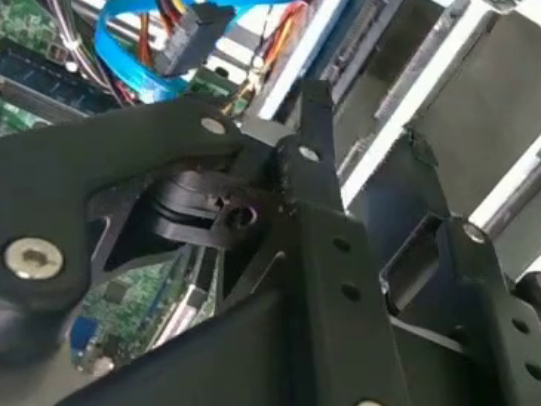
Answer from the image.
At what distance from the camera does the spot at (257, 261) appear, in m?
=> 0.104m
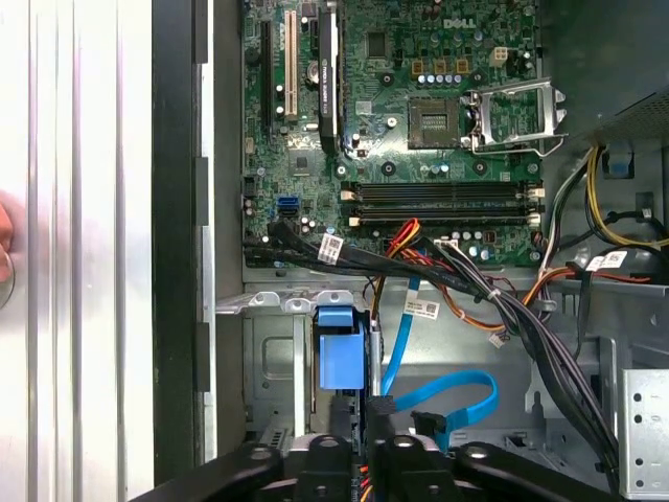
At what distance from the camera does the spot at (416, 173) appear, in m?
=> 0.341m
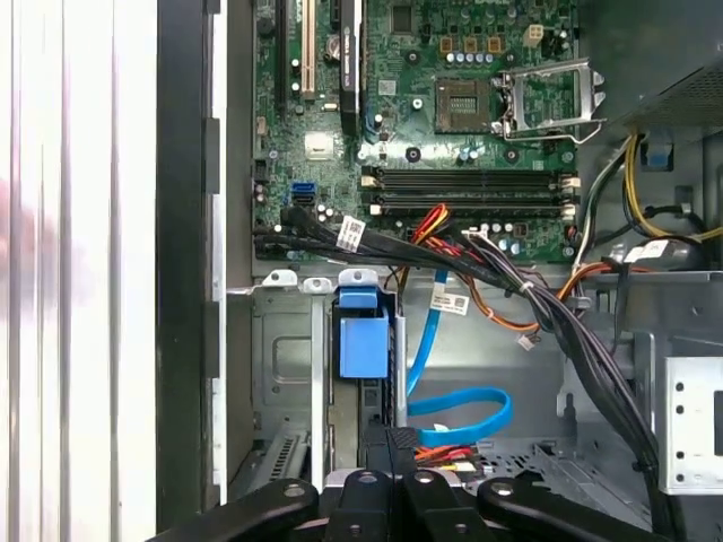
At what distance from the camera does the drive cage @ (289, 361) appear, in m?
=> 0.350m
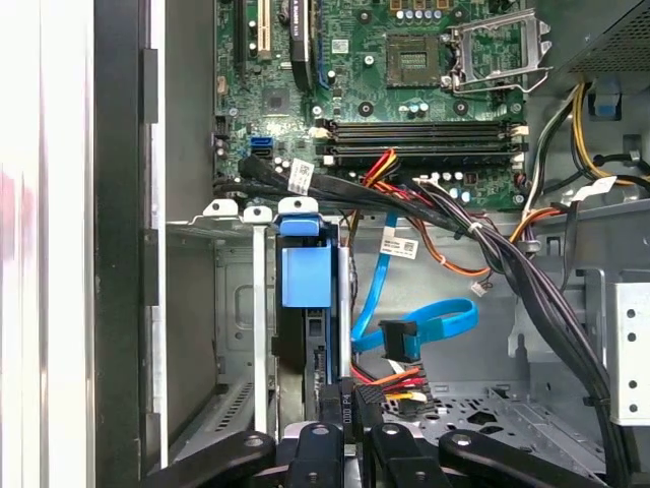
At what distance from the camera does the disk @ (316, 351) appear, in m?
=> 0.181m
